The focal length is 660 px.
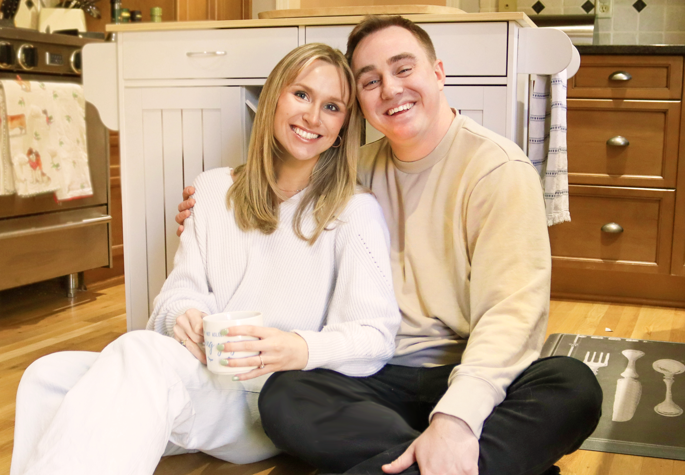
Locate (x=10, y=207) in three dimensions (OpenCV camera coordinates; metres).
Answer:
(-1.15, -0.11, 2.28)

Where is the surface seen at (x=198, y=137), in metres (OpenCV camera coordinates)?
(-0.38, -0.26, 1.71)

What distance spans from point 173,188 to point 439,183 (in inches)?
32.0

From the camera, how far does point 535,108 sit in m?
1.54

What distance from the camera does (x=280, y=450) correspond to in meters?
1.33

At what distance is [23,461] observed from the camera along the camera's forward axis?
970 mm

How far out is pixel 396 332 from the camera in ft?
4.00

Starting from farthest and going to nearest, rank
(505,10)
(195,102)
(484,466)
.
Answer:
(505,10)
(195,102)
(484,466)

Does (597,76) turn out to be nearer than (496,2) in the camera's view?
Yes

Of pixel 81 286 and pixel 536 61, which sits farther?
pixel 81 286

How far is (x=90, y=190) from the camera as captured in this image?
2.53 metres

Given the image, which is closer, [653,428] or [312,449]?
[312,449]

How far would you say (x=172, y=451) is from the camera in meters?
1.32

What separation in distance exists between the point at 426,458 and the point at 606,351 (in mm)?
1241

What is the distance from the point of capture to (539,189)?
3.79ft

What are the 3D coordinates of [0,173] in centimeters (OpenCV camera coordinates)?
(-113, -21, 217)

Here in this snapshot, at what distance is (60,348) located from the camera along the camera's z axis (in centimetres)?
203

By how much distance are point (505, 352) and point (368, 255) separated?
0.99ft

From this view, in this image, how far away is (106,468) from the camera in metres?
0.90

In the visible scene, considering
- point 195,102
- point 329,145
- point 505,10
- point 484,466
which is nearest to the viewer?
point 484,466

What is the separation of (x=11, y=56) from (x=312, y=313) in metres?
1.66

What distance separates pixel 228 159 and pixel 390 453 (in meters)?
0.96

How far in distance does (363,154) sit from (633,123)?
1.46 m
